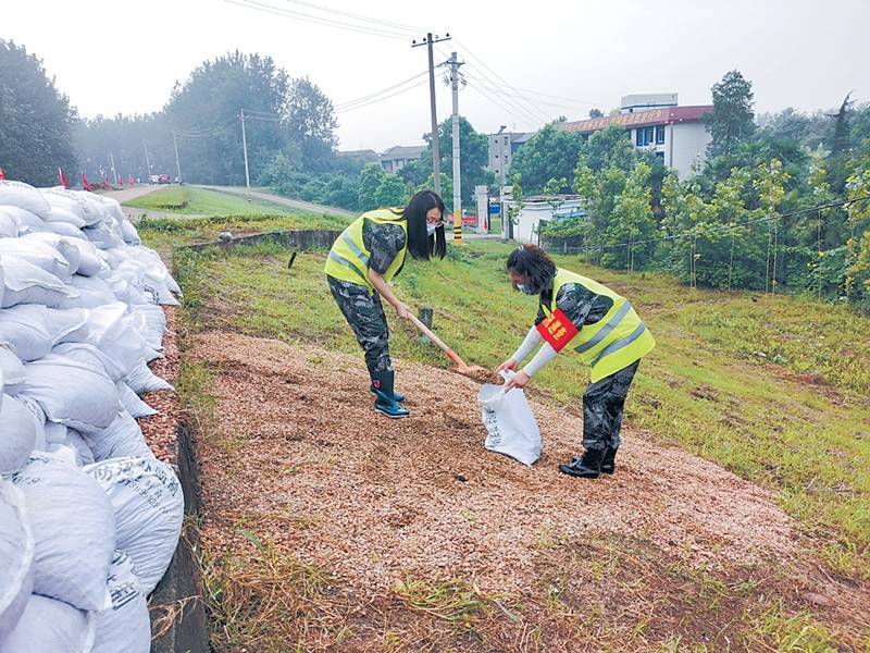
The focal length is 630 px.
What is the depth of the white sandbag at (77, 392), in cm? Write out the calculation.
Opposite edges: (25, 375), (121, 407)
True span ≈ 25.3 cm
Span in pixels = √((121 − 25)² + (407 − 375)²) = 101 px
Distance = focal length × true span ÷ span in pixels = 630 × 25.3 ÷ 101 = 157.8 cm
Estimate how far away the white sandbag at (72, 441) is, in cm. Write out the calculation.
Opposite edges: (45, 432), (93, 455)
True span ≈ 12.8 cm
Span in pixels = √((93 − 45)² + (455 − 432)²) = 53 px
Distance = focal length × true span ÷ span in pixels = 630 × 12.8 ÷ 53 = 152.2 cm
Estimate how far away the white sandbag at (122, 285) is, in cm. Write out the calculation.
Opposite edges: (108, 266), (140, 304)
True span ≈ 25.9 cm
Span in pixels = √((140 − 108)² + (304 − 266)²) = 50 px
Distance = focal length × true span ÷ span in pixels = 630 × 25.9 ÷ 50 = 326.3 cm
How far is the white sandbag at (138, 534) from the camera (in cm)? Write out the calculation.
Opposite edges: (94, 463), (149, 594)
True span ≈ 31.5 cm
Span in pixels = √((149 − 94)² + (594 − 463)²) = 142 px
Distance = focal length × true span ÷ span in pixels = 630 × 31.5 ÷ 142 = 139.8 cm
